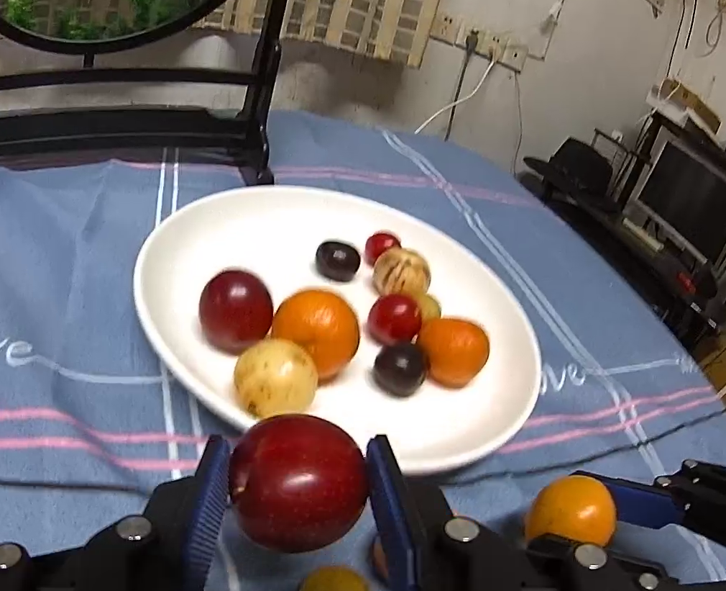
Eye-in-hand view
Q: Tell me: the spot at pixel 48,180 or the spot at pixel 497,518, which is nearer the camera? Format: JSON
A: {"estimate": "spot at pixel 497,518"}
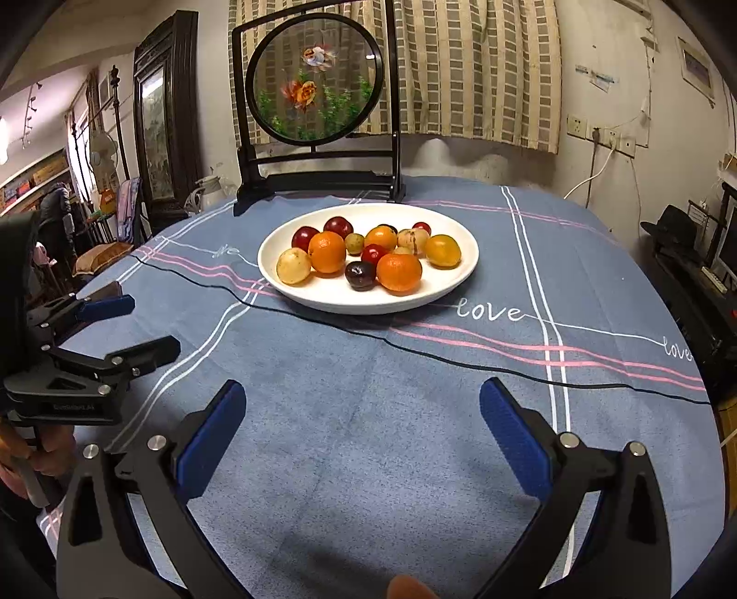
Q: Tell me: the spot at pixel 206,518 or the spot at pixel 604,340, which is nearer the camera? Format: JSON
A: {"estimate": "spot at pixel 206,518"}
